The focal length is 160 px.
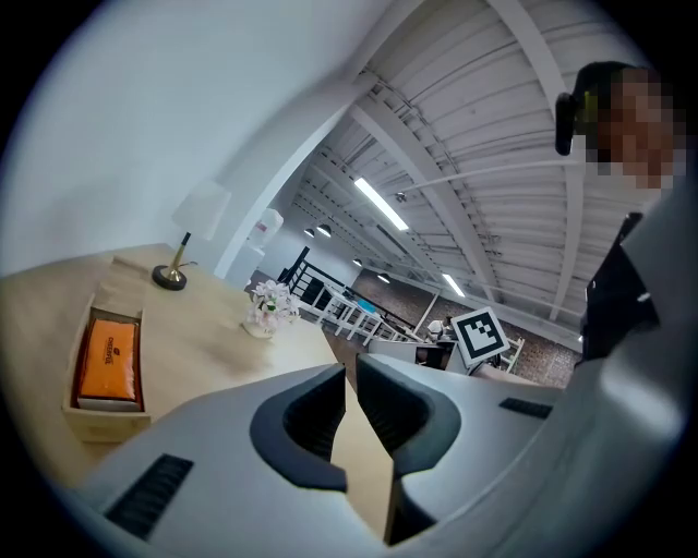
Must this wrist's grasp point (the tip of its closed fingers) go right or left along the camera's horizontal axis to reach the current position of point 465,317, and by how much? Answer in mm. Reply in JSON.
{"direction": "right", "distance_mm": 149}

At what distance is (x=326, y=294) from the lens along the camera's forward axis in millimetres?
3748

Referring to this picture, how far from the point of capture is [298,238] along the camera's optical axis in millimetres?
4653

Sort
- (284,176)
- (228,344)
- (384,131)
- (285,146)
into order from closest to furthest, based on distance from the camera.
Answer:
(228,344) < (285,146) < (284,176) < (384,131)

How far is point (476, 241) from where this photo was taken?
2442mm

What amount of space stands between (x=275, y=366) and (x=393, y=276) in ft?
16.230

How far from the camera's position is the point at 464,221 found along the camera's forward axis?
219.3cm

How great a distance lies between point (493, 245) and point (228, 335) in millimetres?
3570

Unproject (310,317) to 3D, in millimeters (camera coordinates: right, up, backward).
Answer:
(-864, -899, -3327)

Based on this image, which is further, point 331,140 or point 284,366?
point 331,140

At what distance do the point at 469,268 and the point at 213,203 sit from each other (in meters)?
4.560

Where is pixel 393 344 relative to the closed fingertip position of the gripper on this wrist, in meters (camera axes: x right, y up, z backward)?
(0.048, -0.042, -0.101)

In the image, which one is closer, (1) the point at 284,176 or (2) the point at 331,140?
(1) the point at 284,176

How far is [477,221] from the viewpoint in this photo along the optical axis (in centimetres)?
220.8

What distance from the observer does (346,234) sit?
4852 mm

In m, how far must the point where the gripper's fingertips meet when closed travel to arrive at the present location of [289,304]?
0.481

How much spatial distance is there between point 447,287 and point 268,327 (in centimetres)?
485.7

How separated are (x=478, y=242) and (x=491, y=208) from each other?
0.814 m

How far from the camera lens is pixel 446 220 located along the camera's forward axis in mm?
2203

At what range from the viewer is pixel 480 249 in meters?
2.554

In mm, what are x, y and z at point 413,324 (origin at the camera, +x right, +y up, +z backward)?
(1725, -1376, -4315)

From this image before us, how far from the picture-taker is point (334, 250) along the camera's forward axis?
4.887m

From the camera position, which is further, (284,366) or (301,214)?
(301,214)

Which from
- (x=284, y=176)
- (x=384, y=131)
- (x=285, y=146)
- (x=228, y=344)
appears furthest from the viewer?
(x=384, y=131)

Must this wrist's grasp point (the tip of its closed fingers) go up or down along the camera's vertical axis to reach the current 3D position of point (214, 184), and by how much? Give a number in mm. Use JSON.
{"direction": "up", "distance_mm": 327}

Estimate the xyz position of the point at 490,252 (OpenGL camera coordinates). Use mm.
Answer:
(2628, 427, -2580)

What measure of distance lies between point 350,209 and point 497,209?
3.427 meters
